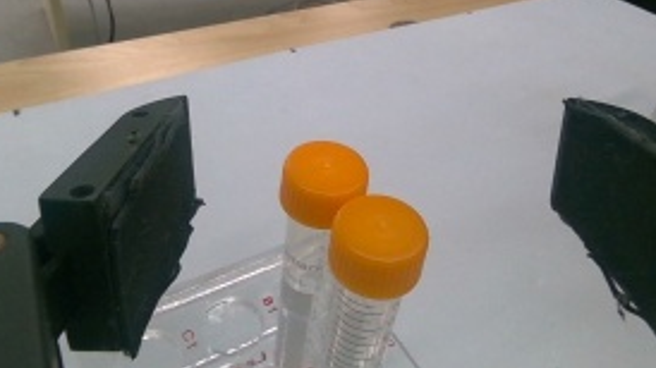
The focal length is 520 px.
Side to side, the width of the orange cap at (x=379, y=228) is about 2.0 cm.
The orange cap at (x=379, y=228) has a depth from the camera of 10.9 cm.
